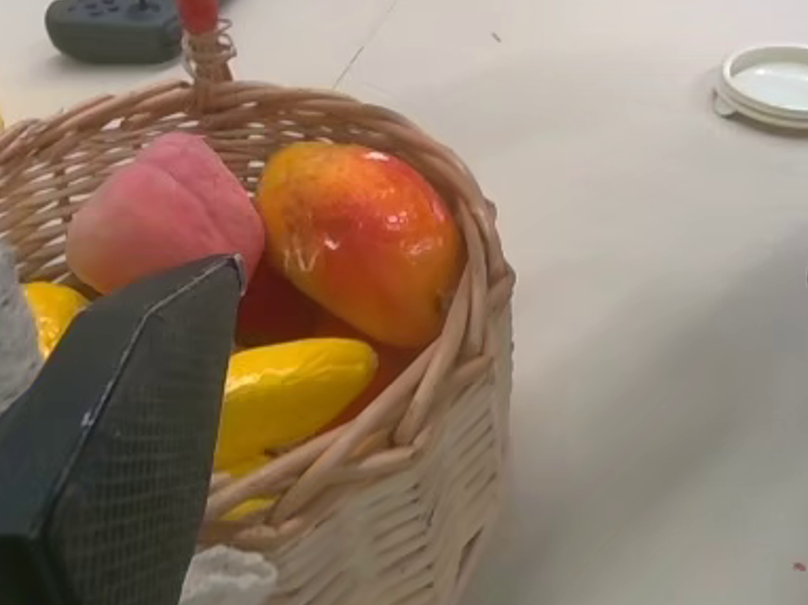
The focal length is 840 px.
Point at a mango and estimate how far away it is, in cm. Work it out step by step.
Position in the image: (360, 237)
Edge pixels: (315, 302), (407, 165)
Span in pixels = √((407 - 315)² + (302 - 165)²) = 165 px
Real span ≈ 5.5 cm
Depth = focal length · real span / span in pixels = 840 · 5.5 / 165 = 28.0 cm
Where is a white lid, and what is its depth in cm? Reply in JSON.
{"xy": [792, 85], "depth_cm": 51.2}
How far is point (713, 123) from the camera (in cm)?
48.3
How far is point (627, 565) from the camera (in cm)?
26.6
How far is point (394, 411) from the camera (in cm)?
18.7
